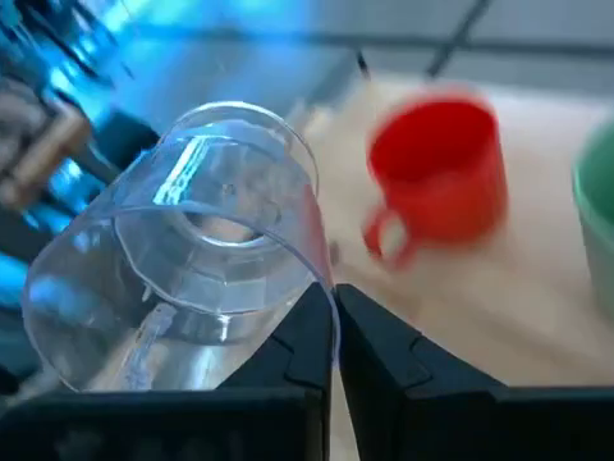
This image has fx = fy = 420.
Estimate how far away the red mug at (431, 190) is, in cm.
31.4
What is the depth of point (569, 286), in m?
0.27
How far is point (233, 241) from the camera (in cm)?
16.2
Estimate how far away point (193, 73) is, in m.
3.02
